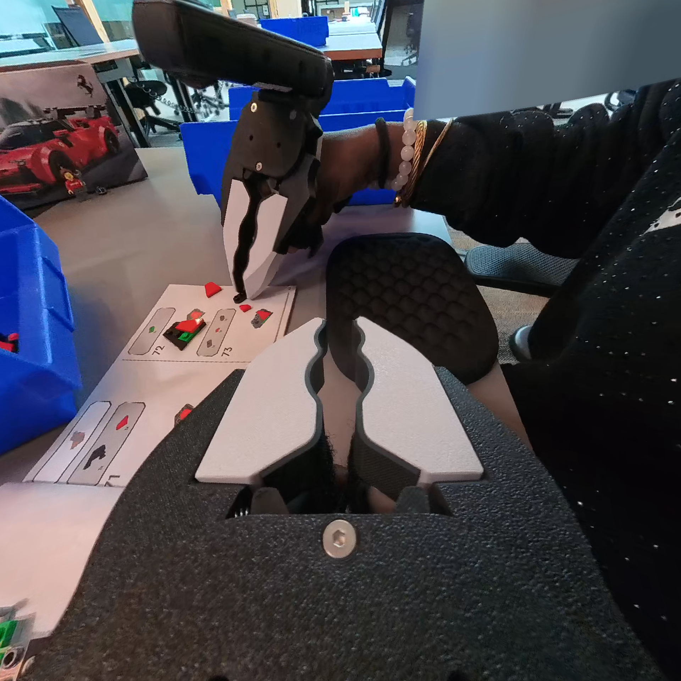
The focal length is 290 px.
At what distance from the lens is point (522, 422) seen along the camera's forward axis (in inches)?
7.03

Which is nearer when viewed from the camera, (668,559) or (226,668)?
(226,668)

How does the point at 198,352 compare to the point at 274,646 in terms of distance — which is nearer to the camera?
the point at 274,646

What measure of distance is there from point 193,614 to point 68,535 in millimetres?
164

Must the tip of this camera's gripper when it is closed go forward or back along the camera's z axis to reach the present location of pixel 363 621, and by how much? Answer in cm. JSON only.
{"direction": "back", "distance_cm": 10.3}

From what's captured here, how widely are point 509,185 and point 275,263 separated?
22.2 cm

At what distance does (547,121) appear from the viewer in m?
0.251

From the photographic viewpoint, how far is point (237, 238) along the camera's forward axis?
0.795 feet

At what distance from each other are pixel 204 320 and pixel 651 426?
0.289m

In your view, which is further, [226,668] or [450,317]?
[450,317]

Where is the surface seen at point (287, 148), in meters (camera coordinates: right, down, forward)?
(-0.038, -0.137, 0.203)

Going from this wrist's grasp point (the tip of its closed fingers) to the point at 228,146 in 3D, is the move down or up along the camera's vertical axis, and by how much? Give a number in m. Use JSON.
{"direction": "up", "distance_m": 0.210}

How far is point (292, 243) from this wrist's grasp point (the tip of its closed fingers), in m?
0.130

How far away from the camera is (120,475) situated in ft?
0.536

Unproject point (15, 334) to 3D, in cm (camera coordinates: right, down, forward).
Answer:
(-26.7, -0.5, 23.5)

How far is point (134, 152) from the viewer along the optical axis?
1.514 feet

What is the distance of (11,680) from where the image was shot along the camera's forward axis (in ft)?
0.336

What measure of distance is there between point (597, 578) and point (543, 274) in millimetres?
358

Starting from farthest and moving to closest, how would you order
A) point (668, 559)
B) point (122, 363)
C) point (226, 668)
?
point (122, 363) > point (668, 559) > point (226, 668)

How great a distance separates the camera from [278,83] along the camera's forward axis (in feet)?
0.587

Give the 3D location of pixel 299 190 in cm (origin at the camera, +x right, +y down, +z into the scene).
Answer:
(-3.0, -10.9, 20.8)

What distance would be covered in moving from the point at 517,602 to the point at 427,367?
0.198ft

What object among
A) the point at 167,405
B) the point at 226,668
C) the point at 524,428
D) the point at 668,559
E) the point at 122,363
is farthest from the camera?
the point at 122,363

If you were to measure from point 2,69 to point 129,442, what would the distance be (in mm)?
517

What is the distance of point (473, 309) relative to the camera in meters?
0.216

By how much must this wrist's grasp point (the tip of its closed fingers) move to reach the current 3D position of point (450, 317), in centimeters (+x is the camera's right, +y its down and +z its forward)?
(8.2, -0.8, 6.8)

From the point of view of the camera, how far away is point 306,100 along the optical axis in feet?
0.646
